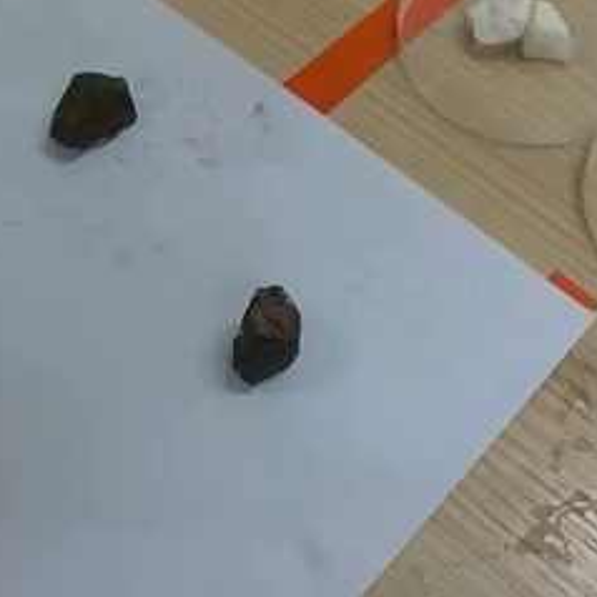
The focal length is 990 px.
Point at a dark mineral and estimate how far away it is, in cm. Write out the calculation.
Location: (269, 329)
Opposite edges: (261, 379), (274, 287)
Span in the image = sqrt((274 - 261)^2 + (379 - 287)^2) = 93 px
True span ≈ 2.7 cm
Distance = focal length * true span / span in the image = 990 * 2.7 / 93 = 28.7 cm
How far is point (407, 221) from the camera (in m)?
0.323
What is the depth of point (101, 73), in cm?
32.0
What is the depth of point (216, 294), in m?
0.305
